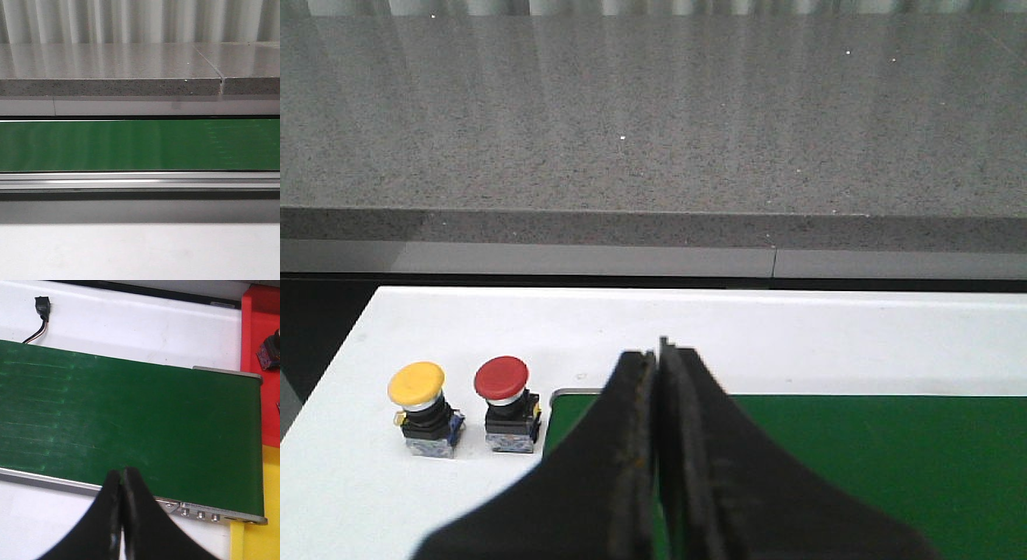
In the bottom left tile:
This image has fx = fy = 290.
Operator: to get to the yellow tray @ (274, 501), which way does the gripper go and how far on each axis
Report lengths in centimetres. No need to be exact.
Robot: Right 17 centimeters, then down 14 centimeters, then forward 18 centimeters.
